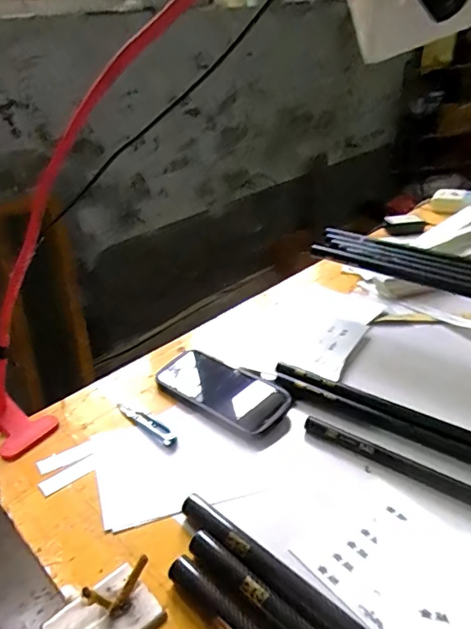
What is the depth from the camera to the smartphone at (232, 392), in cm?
59.0
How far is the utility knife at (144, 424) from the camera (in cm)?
55.9
